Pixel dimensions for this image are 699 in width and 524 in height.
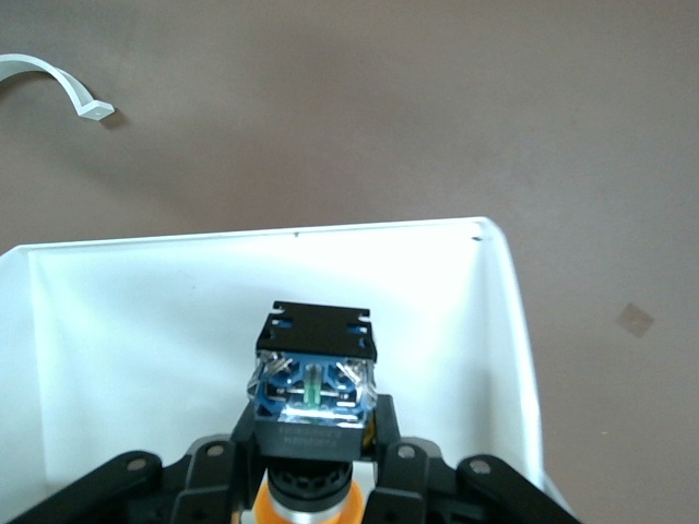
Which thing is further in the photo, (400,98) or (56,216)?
(56,216)

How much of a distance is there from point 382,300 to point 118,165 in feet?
1.196

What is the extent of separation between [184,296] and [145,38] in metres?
0.341

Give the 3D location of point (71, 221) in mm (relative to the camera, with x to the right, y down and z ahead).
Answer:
(-308, -47, 460)

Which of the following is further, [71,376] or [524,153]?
[524,153]

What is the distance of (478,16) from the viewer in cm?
40.8

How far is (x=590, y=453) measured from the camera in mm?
420

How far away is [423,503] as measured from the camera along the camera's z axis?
9.2 cm

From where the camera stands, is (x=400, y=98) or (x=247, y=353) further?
(x=400, y=98)

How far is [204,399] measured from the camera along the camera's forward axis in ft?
0.846

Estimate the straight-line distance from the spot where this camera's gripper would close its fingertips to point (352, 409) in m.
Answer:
0.040

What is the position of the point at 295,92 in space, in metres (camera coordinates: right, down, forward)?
(-0.058, -0.175, 0.429)

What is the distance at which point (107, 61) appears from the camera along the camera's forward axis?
44.7 centimetres

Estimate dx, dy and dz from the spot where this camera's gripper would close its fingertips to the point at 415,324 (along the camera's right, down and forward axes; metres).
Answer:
(0.047, -0.025, 0.079)

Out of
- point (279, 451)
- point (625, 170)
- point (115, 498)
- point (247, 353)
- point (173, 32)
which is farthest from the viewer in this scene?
point (173, 32)

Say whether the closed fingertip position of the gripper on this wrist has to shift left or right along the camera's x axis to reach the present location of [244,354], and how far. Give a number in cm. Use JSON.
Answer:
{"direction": "left", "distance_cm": 5.4}

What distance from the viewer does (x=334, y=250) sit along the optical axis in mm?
237

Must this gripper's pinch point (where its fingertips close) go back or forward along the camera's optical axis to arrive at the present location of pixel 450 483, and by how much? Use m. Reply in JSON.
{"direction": "back", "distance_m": 0.054}

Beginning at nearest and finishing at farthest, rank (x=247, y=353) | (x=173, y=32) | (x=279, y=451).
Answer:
1. (x=279, y=451)
2. (x=247, y=353)
3. (x=173, y=32)

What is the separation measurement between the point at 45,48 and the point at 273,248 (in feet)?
1.388

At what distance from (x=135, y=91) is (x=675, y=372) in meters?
0.619

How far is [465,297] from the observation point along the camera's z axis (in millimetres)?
239

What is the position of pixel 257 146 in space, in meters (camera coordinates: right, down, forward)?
(-0.098, -0.121, 0.436)

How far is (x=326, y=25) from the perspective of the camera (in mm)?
423

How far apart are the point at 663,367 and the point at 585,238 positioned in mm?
147

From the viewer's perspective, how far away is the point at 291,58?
0.428m

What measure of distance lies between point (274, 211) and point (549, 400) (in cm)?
33.8
